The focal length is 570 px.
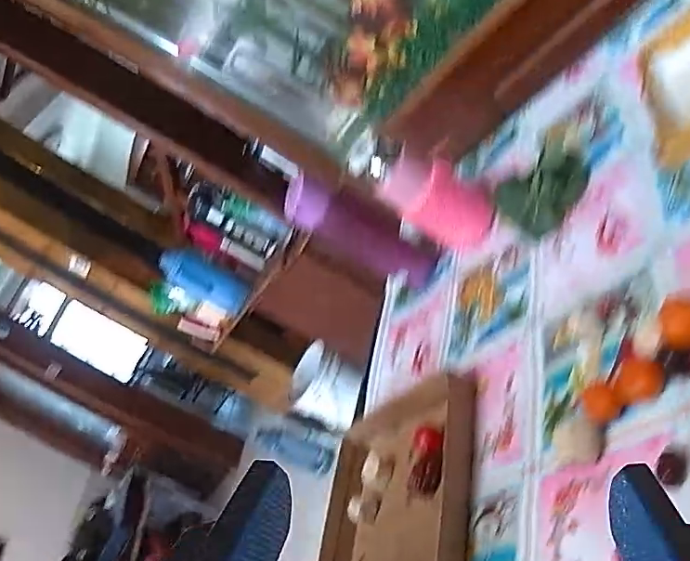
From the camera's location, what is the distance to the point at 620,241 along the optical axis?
0.457 meters

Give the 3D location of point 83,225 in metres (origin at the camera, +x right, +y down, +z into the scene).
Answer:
(-1.181, -0.257, 2.361)

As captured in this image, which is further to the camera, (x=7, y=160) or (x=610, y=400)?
(x=7, y=160)

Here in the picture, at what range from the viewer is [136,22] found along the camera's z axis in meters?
1.580

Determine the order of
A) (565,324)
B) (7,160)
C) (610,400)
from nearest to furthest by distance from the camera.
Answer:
1. (610,400)
2. (565,324)
3. (7,160)

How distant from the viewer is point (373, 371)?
766 millimetres

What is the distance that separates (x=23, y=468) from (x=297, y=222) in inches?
201.09

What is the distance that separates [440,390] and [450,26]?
3.855ft

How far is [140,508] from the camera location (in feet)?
11.858

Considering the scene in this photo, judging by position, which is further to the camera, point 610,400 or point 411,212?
point 411,212

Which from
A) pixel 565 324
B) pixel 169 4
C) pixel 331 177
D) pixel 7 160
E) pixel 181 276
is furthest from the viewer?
pixel 7 160

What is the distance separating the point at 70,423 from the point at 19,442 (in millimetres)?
613

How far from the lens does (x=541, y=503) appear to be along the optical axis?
15.31 inches

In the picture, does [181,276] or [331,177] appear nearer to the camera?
[331,177]

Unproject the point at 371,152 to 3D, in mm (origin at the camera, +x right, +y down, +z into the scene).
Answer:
(28, -149, 654)

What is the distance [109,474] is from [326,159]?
13.785ft

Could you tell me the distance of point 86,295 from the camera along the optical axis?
2.493m

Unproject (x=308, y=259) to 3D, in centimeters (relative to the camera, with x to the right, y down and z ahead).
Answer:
(-11.8, -6.8, 185.0)

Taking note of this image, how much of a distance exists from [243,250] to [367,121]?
75.8cm

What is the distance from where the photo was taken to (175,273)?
6.878 ft

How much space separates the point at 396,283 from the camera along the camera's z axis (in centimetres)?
85.6

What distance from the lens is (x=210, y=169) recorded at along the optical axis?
1.882m

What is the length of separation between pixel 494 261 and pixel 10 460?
5.341m
